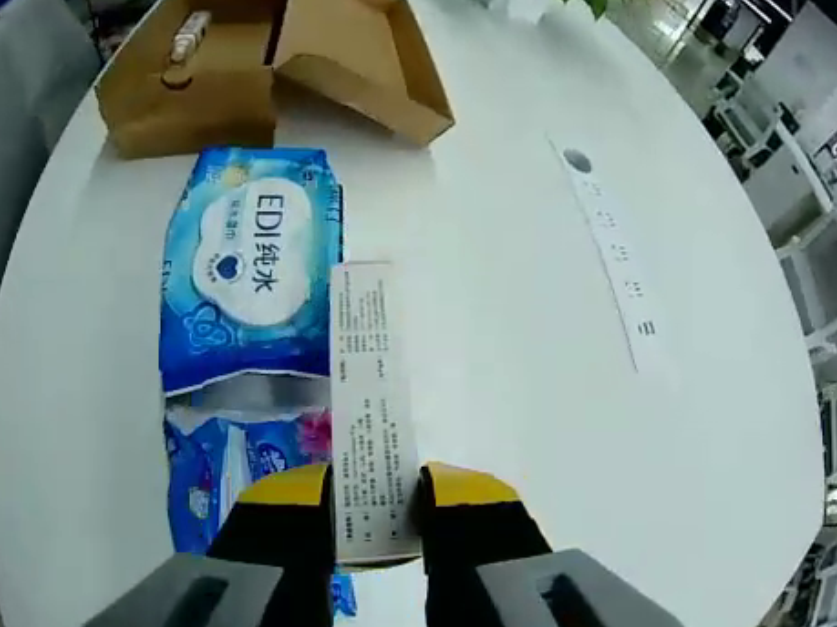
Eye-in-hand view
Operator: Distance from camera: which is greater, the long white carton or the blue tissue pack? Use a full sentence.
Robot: In this photo, of the long white carton and the blue tissue pack, the more distant one is the blue tissue pack.
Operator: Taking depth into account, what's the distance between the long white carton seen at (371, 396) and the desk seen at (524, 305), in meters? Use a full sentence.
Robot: The segment joining the long white carton and the desk has a length of 0.207 m.
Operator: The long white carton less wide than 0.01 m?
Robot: nope
